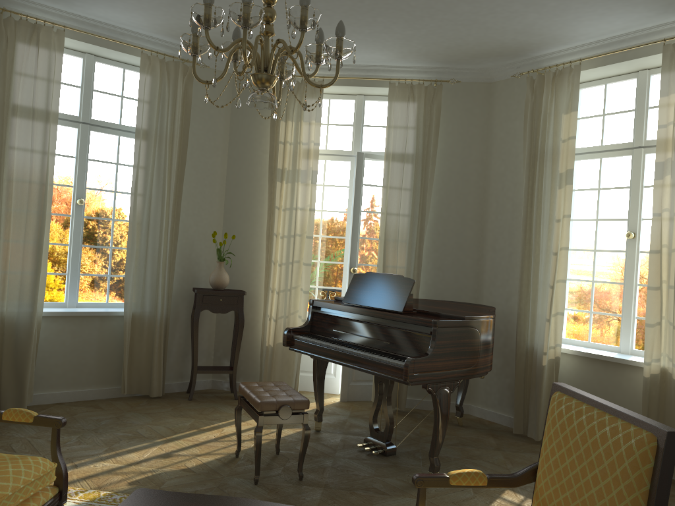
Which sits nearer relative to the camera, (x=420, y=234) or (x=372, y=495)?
(x=372, y=495)

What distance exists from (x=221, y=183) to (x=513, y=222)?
3.14 m

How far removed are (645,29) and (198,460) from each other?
16.1 ft

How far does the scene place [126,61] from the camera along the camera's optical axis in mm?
6007

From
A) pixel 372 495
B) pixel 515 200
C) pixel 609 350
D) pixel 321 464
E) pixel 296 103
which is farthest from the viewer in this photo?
pixel 296 103

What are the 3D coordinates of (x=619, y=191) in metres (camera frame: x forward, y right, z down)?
(5.34, 2.58, -0.56)

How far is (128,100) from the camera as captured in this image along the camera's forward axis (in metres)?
6.10

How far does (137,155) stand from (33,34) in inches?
52.3

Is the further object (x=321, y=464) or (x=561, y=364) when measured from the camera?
(x=561, y=364)

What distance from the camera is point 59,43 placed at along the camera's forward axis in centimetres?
522

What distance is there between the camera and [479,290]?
6115mm

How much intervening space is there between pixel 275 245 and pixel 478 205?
7.16 ft

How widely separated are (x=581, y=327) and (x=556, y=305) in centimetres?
55

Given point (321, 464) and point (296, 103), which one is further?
point (296, 103)

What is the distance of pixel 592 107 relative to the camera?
559 cm

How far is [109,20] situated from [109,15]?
116 millimetres

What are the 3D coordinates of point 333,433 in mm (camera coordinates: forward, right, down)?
(5101, -32, 1579)

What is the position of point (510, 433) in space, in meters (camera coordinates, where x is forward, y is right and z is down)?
(5.48, 1.62, 1.70)

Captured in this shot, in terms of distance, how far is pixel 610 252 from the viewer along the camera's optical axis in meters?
5.37

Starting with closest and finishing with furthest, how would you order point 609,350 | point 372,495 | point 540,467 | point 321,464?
point 540,467
point 372,495
point 321,464
point 609,350

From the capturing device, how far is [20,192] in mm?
5086

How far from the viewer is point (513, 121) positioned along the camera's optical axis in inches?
233

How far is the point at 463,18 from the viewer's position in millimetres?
4881
